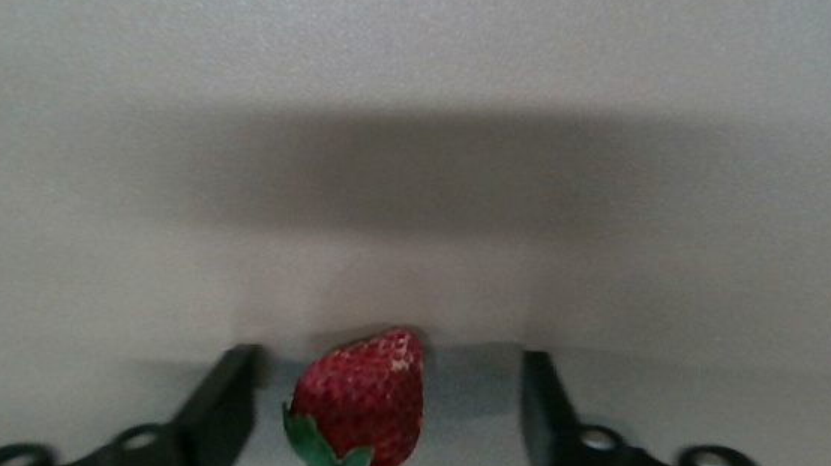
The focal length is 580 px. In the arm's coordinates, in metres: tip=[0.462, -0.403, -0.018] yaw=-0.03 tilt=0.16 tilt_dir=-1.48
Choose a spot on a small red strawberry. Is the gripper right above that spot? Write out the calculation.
Small red strawberry: at (353, 417)
Spot straight below the gripper: (386, 374)
Offset right in the image ≈ -0.005 m
Offset up in the image ≈ 0.013 m (measured in the arm's xy plane; from this camera angle, the point appears below the landing spot)
Image right, in the arm's axes = (cos(yaw), sin(yaw)) = (cos(-0.03), sin(-0.03)) = (1.000, -0.030)
Image up, in the arm's axes = (-sin(yaw), cos(yaw)) = (0.030, 1.000)
Move = offset right × image right + offset up × image up = -0.005 × (1.000, -0.030) + 0.013 × (0.030, 1.000) = (-0.005, 0.013) m
Goal = tip + move = (0.462, -0.403) + (-0.005, 0.013) = (0.457, -0.390) m
Length of the move = √((-0.005)² + 0.013²) = 0.014 m
Lined up (within 0.02 m)? 0.014 < 0.02, so yes
